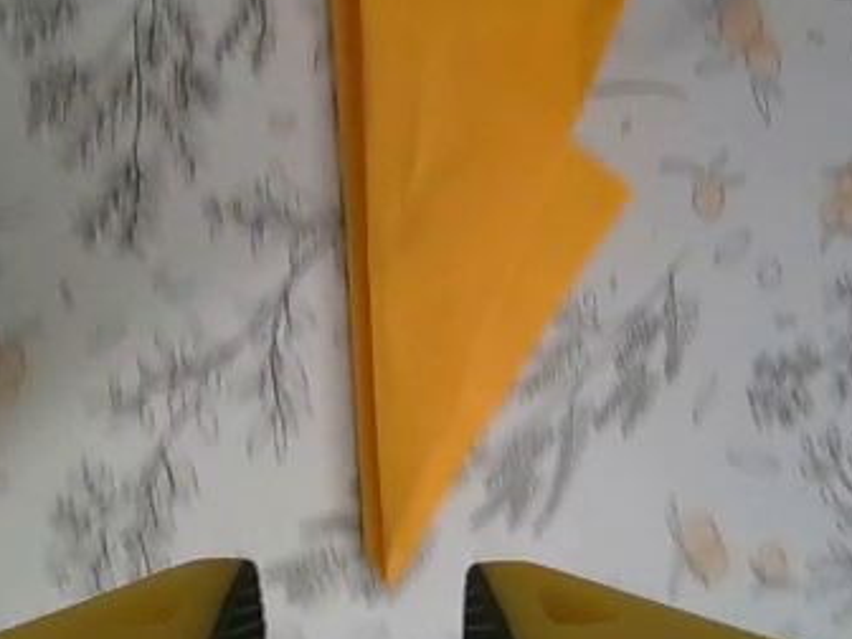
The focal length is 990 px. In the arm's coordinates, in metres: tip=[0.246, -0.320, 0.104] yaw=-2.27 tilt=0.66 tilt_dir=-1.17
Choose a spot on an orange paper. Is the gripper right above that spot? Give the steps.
Orange paper: at (472, 21)
Spot straight below the gripper: (198, 499)
Error right in the image ≈ 0.053 m
Error up in the image ≈ 0.091 m
Image right, in the arm's axes = (cos(yaw), sin(yaw)) = (cos(-2.27), sin(-2.27)) = (-0.644, -0.765)
Image up, in the arm's axes = (-sin(yaw), cos(yaw)) = (0.765, -0.644)
Move = error right * image right + error up * image up = 0.053 * (-0.644, -0.765) + 0.091 * (0.765, -0.644) = (0.035, -0.099) m
Goal = tip + move = (0.246, -0.320) + (0.035, -0.099) = (0.281, -0.419) m
Distance to move = sqrt(0.035^2 + (-0.099)^2) = 0.105 m
Lined up (within 0.02 m)? 0.105 >= 0.02, so no
